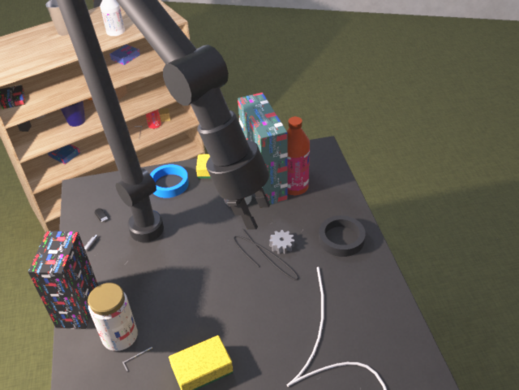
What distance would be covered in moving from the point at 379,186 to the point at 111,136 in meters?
1.564

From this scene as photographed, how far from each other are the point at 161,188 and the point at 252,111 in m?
0.293

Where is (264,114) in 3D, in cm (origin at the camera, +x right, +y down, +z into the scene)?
(1.2, -17.7, 128.6)

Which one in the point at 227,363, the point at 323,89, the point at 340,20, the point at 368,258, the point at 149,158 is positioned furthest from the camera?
the point at 340,20

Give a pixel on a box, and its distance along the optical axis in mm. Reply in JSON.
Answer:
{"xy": [268, 141], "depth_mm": 1241}

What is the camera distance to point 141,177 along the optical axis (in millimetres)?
1208

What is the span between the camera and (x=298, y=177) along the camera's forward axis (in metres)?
1.354

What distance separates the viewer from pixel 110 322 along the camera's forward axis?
40.76 inches

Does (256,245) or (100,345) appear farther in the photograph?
(256,245)

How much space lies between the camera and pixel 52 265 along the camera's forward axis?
3.391ft

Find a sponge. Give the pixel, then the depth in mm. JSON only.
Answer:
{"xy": [201, 364], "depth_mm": 1035}

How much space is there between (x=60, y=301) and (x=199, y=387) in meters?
0.303

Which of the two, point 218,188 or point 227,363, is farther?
point 227,363

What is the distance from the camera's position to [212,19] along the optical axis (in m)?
3.612

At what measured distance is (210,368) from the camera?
1.028 meters

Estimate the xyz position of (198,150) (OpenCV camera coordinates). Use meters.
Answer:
(-0.259, -0.187, 2.451)

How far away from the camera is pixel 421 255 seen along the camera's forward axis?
219.3 centimetres

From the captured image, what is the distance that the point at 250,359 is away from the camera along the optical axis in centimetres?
108.1

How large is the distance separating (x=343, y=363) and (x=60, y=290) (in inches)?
21.01
